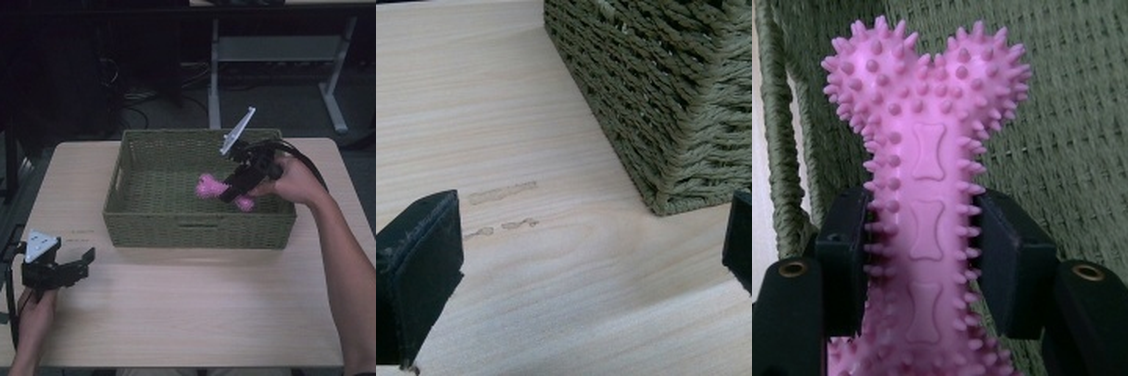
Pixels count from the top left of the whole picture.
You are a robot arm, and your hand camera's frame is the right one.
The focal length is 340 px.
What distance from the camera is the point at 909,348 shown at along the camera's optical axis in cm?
7.5

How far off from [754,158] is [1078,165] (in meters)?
0.230

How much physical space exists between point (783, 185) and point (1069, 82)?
0.714ft

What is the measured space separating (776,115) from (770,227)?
0.450 feet

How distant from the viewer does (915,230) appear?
0.255 ft

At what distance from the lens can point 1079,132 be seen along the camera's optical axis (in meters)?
0.249

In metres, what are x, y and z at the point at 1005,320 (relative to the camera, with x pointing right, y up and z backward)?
(0.014, -0.028, -0.076)

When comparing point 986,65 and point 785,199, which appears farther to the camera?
point 785,199

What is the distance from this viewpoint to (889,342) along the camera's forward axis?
0.244 feet

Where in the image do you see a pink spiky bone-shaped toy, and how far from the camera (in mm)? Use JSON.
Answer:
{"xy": [928, 157], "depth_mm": 80}

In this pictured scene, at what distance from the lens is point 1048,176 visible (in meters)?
0.241

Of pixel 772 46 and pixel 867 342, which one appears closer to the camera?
pixel 867 342

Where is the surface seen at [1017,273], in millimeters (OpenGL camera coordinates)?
(15, -17, -72)

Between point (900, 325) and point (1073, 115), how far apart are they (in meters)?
0.218

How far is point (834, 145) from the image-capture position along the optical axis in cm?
23.5

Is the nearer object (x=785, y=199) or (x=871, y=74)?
(x=871, y=74)

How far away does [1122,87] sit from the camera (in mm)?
258

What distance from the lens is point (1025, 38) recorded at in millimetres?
264
